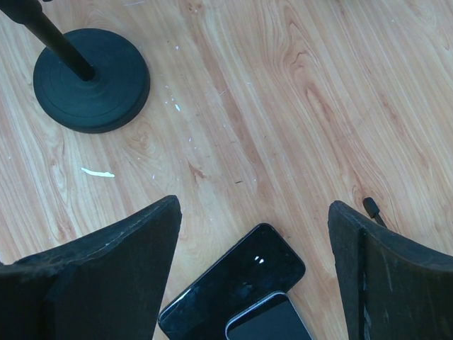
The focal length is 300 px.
(1) Is the gripper going to be short of the phone at (x=260, y=268) even after moving 0.018 m in the direction it points? True or false?
Solution: True.
